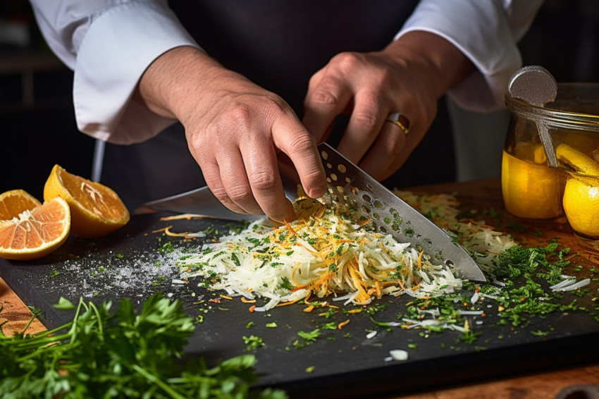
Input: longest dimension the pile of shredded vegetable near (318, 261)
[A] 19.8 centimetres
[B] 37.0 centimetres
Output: A
